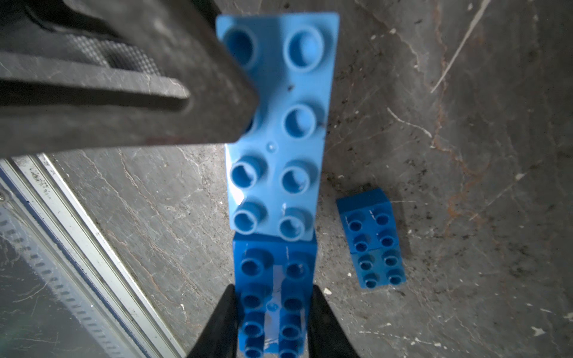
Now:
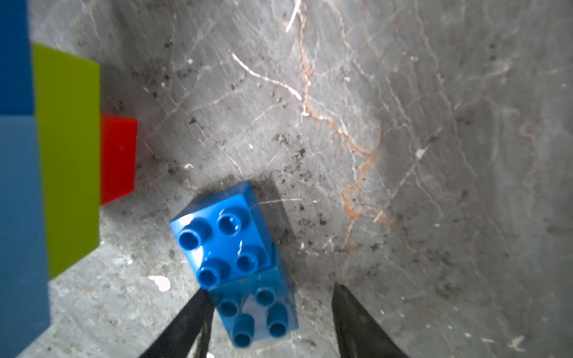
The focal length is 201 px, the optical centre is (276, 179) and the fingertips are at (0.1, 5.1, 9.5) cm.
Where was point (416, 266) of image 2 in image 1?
[496, 253]
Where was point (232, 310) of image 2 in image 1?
[368, 266]
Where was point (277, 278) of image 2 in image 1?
[398, 251]
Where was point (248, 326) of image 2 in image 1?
[374, 277]
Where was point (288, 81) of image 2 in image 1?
[424, 125]
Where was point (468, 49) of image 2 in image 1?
out of view
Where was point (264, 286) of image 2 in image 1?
[392, 255]
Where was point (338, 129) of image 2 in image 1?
[455, 157]
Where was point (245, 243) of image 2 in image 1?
[388, 230]
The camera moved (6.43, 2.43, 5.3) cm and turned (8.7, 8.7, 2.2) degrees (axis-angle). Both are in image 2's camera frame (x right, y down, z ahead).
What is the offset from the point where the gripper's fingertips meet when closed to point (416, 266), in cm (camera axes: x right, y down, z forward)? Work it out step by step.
In image 1: (496, 253)
Lens distortion: small
Corrected for the turn = (496, 253) rotated by (-8.7, -8.7, -2.2) degrees = (451, 269)
Shift in x = 451 - 416 = 35 px
Pixels from centre = 451 - 276 = 175 px
Depth = (focal length * move right - pixels from centre * move ahead) / shift = (201 * 6.43 - 175 * 5.3) / 35 = (1292.43 - 927.5) / 35 = 364.93 / 35 = 10.4 cm
Right of the camera ~ 7.3 cm
Down from the camera ~ 4.2 cm
From the fingertips = (right, down, depth) - fingertips = (7.3, 4.2, 10.4) - (0.1, 5.1, 9.5) = (7.2, -0.9, 0.9) cm
Is that point where the fingertips would close? no
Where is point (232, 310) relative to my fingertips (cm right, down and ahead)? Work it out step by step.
In image 1: (368, 266)
Lens distortion: small
Corrected for the turn = (368, 266) rotated by (-8.7, -8.7, -2.2) degrees = (343, 295)
Shift in x = 343 - 232 = 111 px
Pixels from centre = 343 - 276 = 67 px
Depth = (focal length * move right - pixels from centre * move ahead) / shift = (201 * 6.43 - 67 * 5.3) / 111 = (1292.43 - 355.1) / 111 = 937.33 / 111 = 8.4 cm
Right of the camera ~ -1.9 cm
Down from the camera ~ 5.1 cm
From the fingertips = (right, down, depth) - fingertips = (-1.9, 5.1, 8.4) - (0.1, 5.1, 9.5) = (-2.0, 0.0, -1.1) cm
Is that point where the fingertips would close? yes
